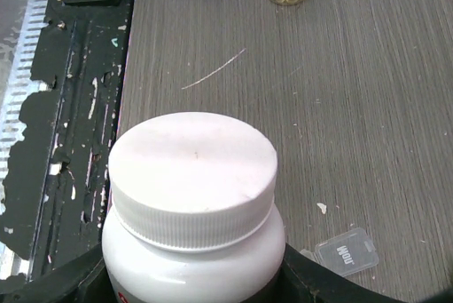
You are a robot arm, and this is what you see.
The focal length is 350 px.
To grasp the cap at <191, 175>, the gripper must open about 1.4 inches.
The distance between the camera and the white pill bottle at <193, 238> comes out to 3.0 inches.
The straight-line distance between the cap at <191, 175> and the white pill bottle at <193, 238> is 0.5 inches.
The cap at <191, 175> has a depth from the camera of 3.0 inches.
